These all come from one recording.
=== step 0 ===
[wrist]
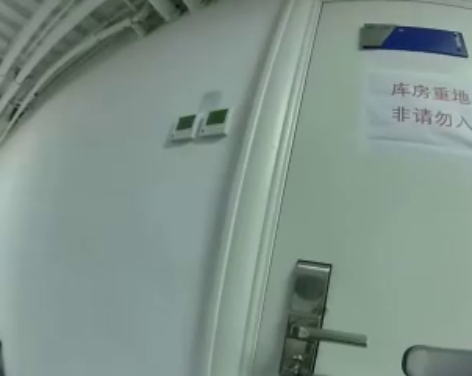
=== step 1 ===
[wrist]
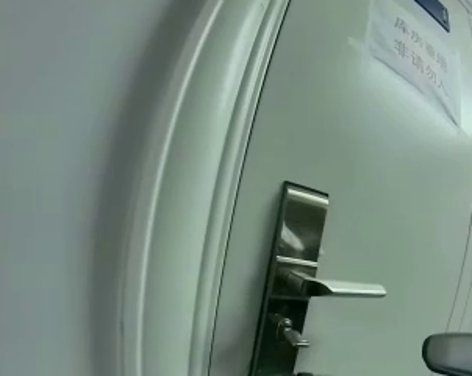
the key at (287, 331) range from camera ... 0.271 metres
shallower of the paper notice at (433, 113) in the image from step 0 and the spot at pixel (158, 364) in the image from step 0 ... the paper notice at (433, 113) in the image from step 0
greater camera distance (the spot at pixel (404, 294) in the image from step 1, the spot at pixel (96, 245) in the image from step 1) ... the spot at pixel (404, 294) in the image from step 1
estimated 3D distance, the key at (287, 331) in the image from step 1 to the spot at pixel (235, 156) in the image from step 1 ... 0.241 metres
